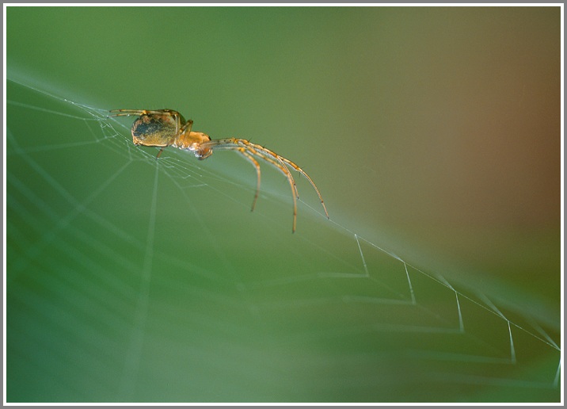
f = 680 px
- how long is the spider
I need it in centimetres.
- 2.1 cm
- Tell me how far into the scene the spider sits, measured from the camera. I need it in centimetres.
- 6.4 cm
